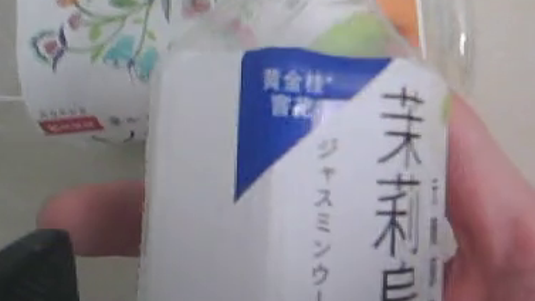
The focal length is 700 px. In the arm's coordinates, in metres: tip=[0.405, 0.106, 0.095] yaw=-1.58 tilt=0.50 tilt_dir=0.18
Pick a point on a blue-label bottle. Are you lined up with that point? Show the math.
Blue-label bottle: pixel (312, 202)
Spot straight below the gripper: (360, 284)
Offset right in the image ≈ -0.006 m
Offset up in the image ≈ 0.014 m
Image right, in the arm's axes = (cos(yaw), sin(yaw)) = (cos(-1.58), sin(-1.58)) = (-0.009, -1.000)
Image up, in the arm's axes = (-sin(yaw), cos(yaw)) = (1.000, -0.009)
Move = offset right × image right + offset up × image up = -0.006 × (-0.009, -1.000) + 0.014 × (1.000, -0.009) = (0.014, 0.006) m
Target = tip + move = (0.405, 0.106) + (0.014, 0.006) = (0.419, 0.112) m
Distance to move = √(0.014² + 0.006²) = 0.015 m
Lined up (within 0.02 m)? 0.015 < 0.02, so yes
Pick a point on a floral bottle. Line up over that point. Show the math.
Floral bottle: pixel (114, 16)
Spot straight below the gripper: (360, 284)
Offset right in the image ≈ -0.074 m
Offset up in the image ≈ 0.062 m
Image right, in the arm's axes = (cos(yaw), sin(yaw)) = (cos(-1.58), sin(-1.58)) = (-0.009, -1.000)
Image up, in the arm's axes = (-sin(yaw), cos(yaw)) = (1.000, -0.009)
Move = offset right × image right + offset up × image up = -0.074 × (-0.009, -1.000) + 0.062 × (1.000, -0.009) = (0.063, 0.073) m
Target = tip + move = (0.405, 0.106) + (0.063, 0.073) = (0.468, 0.179) m
Distance to move = √(0.063² + 0.073²) = 0.096 m
Lined up to begin with (within 0.02 m)? 0.096 ≥ 0.02, so no
